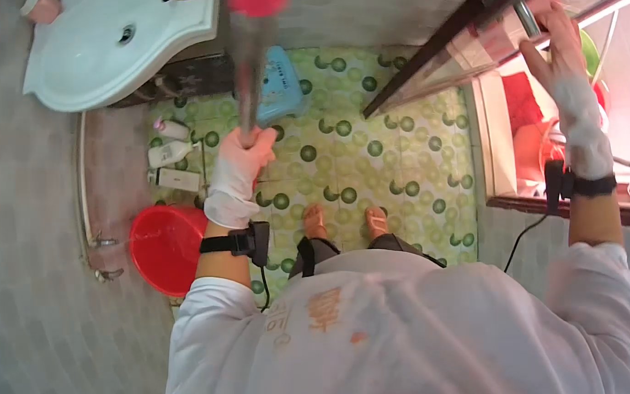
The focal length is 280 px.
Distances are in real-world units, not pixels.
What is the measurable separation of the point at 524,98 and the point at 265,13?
1.557 metres

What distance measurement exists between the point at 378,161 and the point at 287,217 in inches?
19.02

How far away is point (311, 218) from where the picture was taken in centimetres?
126.5

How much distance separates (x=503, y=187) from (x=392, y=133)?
636mm

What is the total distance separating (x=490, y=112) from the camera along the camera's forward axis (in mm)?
1143

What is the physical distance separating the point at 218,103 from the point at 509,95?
5.676 feet

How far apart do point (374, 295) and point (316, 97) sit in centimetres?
109.0

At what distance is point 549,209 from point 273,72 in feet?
3.350

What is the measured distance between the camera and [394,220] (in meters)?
1.276

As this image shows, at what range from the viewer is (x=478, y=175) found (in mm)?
1222

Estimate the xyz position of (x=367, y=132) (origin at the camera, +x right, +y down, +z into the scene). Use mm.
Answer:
(238, -290, 1229)

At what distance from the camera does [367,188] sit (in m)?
1.264

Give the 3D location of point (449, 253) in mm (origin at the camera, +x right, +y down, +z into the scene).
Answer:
(673, 301, 1284)

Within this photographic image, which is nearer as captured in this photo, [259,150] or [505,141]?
[259,150]

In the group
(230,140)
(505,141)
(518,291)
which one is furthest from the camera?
(505,141)

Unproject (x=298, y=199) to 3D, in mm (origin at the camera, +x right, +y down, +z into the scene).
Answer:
(-73, 11, 1258)

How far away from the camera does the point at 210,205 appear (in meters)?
0.394

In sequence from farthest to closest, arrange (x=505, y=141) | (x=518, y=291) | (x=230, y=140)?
(x=505, y=141) > (x=230, y=140) > (x=518, y=291)

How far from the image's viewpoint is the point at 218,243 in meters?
0.370

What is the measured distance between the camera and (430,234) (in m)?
1.274

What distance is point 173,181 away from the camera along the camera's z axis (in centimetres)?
123.9

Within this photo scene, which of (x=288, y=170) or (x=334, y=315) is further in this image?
(x=288, y=170)
